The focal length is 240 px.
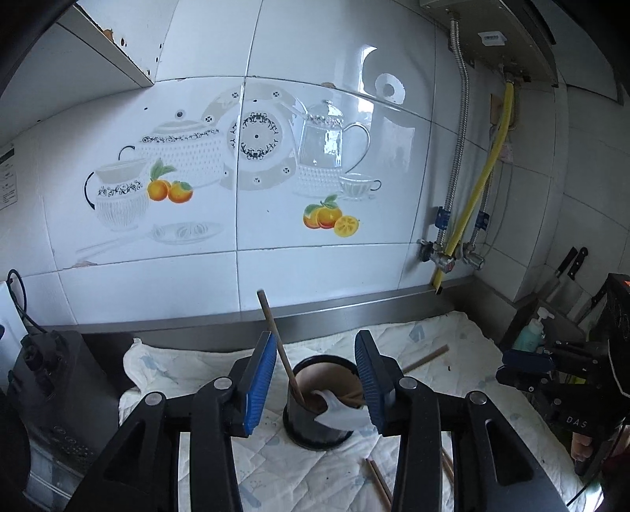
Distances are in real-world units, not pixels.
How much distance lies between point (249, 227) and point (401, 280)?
347 mm

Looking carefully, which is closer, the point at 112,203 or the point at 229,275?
the point at 112,203

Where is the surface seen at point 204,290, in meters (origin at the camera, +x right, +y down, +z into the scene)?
(-0.175, 0.026, 0.354)

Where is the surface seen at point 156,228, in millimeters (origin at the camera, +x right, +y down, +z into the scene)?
(-222, -63, 281)

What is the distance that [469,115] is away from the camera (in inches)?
14.70

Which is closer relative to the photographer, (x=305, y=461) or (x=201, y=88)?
(x=201, y=88)

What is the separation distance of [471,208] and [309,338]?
1.431 ft

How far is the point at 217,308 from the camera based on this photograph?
0.378 meters

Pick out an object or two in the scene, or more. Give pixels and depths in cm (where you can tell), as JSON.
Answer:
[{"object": "tiled wall", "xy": [244, 196], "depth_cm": 31.3}, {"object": "black appliance", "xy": [51, 394]}, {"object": "long brown chopstick", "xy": [283, 354]}, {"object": "white spoon", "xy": [340, 412]}, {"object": "black round utensil holder", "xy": [317, 410]}]

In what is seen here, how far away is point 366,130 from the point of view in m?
0.327

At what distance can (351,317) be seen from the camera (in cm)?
46.4

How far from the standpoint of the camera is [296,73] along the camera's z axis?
249 millimetres

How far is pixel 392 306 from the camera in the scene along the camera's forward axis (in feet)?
1.630

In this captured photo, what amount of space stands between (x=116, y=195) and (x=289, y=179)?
253 millimetres

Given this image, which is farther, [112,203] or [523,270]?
[523,270]

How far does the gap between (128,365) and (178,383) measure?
102 millimetres

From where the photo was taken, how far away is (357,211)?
15.42 inches

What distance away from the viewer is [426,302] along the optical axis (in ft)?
1.785
